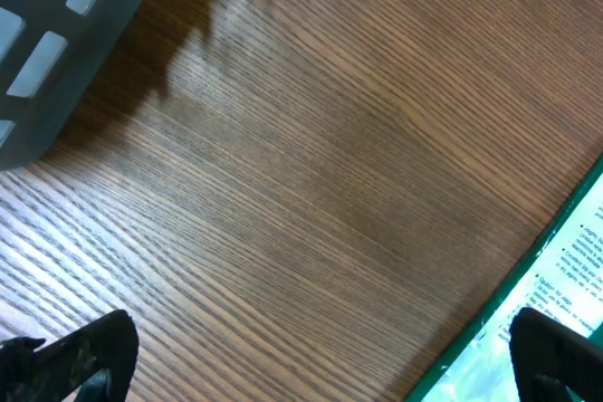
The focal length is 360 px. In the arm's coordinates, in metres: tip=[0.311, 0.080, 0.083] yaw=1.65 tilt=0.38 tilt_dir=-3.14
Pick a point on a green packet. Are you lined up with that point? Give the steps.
Green packet: at (596, 275)
Going straight down, the gripper lands at: (319, 253)
Gap right in the picture ≈ 0.141 m
Gap up in the picture ≈ -0.009 m
Picture right, in the arm's axes = (cos(yaw), sin(yaw)) = (cos(1.65), sin(1.65)) = (-0.079, 0.997)
Picture up, in the arm's axes = (-sin(yaw), cos(yaw)) = (-0.997, -0.079)
Move = gap right · picture right + gap up · picture up = 0.141 · (-0.079, 0.997) + (-0.009) · (-0.997, -0.079) = (-0.002, 0.141) m
New position = tip + move = (0.311, 0.080) + (-0.002, 0.141) = (0.309, 0.221) m
Distance to move = √((-0.002)² + 0.141²) = 0.141 m
Lined up (within 0.02 m)? 0.141 ≥ 0.02, so no
